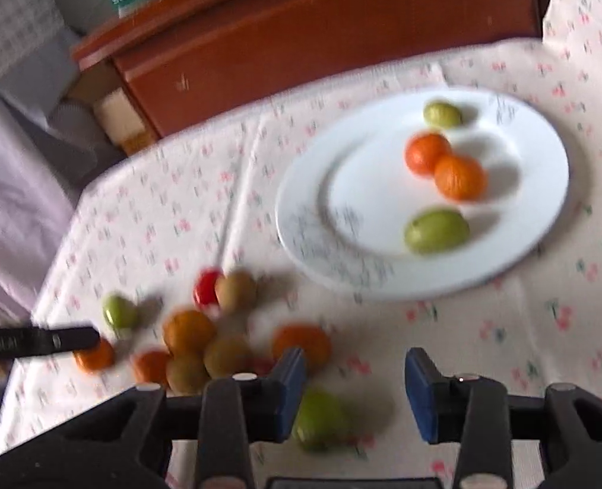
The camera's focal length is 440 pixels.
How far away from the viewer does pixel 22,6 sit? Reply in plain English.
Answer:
The estimated depth of pixel 22,6 from the camera is 519 mm.
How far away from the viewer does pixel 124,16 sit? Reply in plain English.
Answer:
The estimated depth of pixel 124,16 from the camera is 366 mm.
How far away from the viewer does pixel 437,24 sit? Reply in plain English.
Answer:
The estimated depth of pixel 437,24 from the camera is 375 mm.
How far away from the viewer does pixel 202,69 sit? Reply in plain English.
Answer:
The estimated depth of pixel 202,69 from the camera is 423 mm.
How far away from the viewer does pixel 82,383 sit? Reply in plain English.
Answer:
The estimated depth of pixel 82,383 from the camera is 305 mm.
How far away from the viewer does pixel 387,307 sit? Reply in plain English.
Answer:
The estimated depth of pixel 387,307 from the camera is 246 mm.
